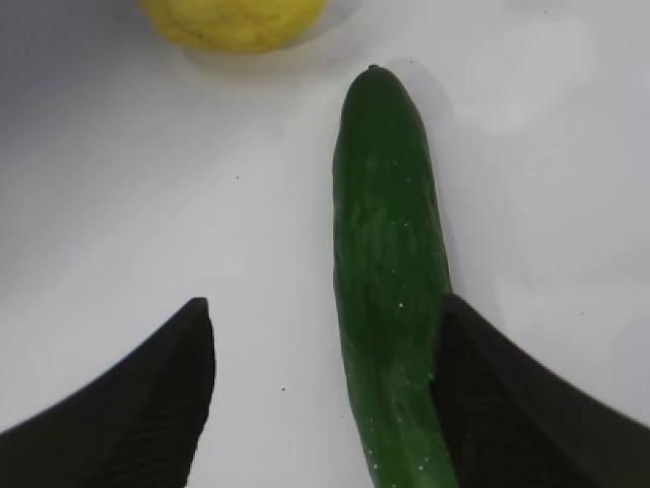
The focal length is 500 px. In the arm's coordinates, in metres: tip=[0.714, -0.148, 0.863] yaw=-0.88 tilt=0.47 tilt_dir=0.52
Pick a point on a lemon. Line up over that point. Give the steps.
Lemon: pixel (238, 25)
Where the gripper would land: (301, 294)
Offset right in the image ≈ -0.023 m
Offset up in the image ≈ 0.098 m
Image right, in the arm's axes = (cos(yaw), sin(yaw)) = (cos(-0.88), sin(-0.88)) = (0.637, -0.771)
Image up, in the arm's axes = (-sin(yaw), cos(yaw)) = (0.771, 0.637)
Move = offset right × image right + offset up × image up = -0.023 × (0.637, -0.771) + 0.098 × (0.771, 0.637) = (0.061, 0.080) m
Goal = tip + move = (0.714, -0.148) + (0.061, 0.080) = (0.775, -0.068) m
Distance to move = √(0.061² + 0.080²) = 0.101 m
Lined up already (within 0.02 m)? 0.101 ≥ 0.02, so no
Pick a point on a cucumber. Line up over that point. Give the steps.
Cucumber: pixel (391, 273)
Where the gripper would land: (301, 294)
Offset right in the image ≈ 0.026 m
Offset up in the image ≈ 0.011 m
Image right, in the arm's axes = (cos(yaw), sin(yaw)) = (cos(-0.88), sin(-0.88)) = (0.637, -0.771)
Image up, in the arm's axes = (-sin(yaw), cos(yaw)) = (0.771, 0.637)
Move = offset right × image right + offset up × image up = 0.026 × (0.637, -0.771) + 0.011 × (0.771, 0.637) = (0.025, -0.013) m
Goal = tip + move = (0.714, -0.148) + (0.025, -0.013) = (0.739, -0.161) m
Distance to move = √(0.025² + (-0.013)²) = 0.028 m
Lined up already (within 0.02 m)? 0.028 ≥ 0.02, so no
